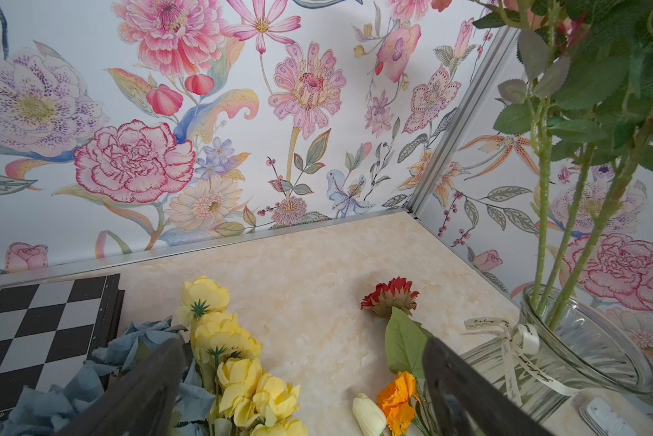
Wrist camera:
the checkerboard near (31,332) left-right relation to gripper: Left.
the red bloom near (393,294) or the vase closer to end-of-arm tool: The vase.
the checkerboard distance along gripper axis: 130 millimeters.
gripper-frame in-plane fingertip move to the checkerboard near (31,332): Left: 311 millimeters, down: 151 millimeters.
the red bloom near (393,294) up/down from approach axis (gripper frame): Down: 209 millimeters.
